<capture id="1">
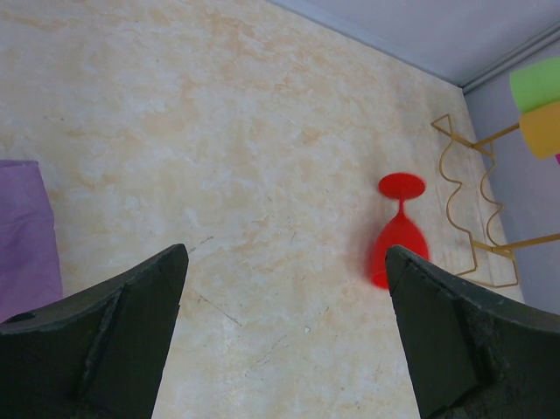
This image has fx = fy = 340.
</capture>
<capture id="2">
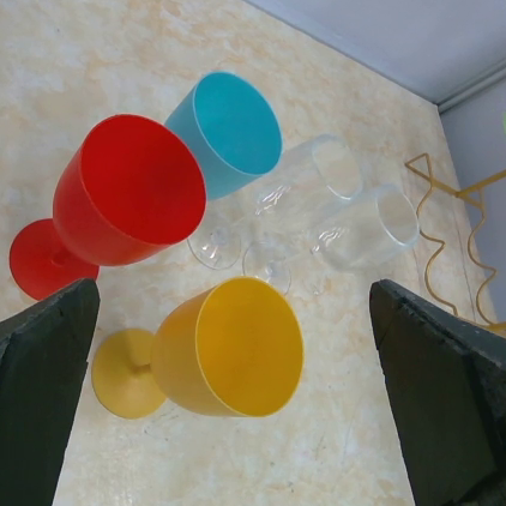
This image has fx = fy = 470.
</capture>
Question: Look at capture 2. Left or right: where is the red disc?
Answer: Left.

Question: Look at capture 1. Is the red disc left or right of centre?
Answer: Right.

